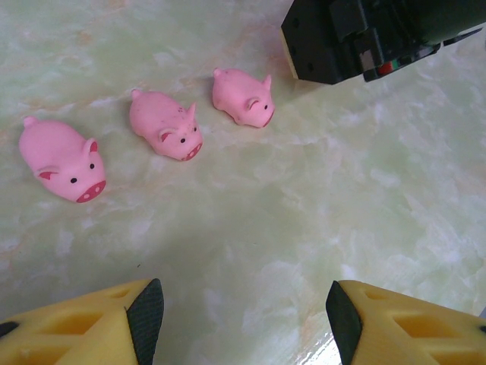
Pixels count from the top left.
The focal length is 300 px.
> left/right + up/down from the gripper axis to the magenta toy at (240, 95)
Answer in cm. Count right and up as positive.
[-0.5, 2.6]
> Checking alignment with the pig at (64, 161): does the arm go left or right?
left
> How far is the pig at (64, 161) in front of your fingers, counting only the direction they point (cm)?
6.3
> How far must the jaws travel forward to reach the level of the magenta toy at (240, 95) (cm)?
13.1
